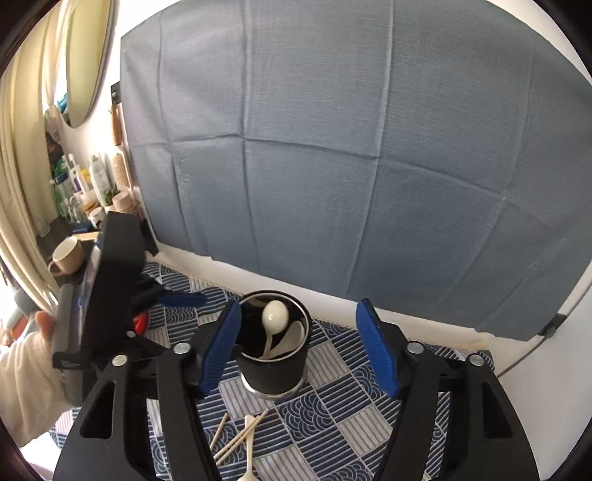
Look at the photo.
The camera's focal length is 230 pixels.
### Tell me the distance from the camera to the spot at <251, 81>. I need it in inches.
About 11 inches.

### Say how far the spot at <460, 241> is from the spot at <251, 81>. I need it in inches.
About 16 inches.

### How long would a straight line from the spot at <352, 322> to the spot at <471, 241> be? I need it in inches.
About 11 inches.

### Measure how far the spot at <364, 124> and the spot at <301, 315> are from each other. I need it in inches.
About 10 inches.

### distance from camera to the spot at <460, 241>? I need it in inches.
About 12 inches.

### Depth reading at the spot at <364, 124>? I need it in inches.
About 10 inches.

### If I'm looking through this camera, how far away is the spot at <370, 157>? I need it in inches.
About 11 inches.

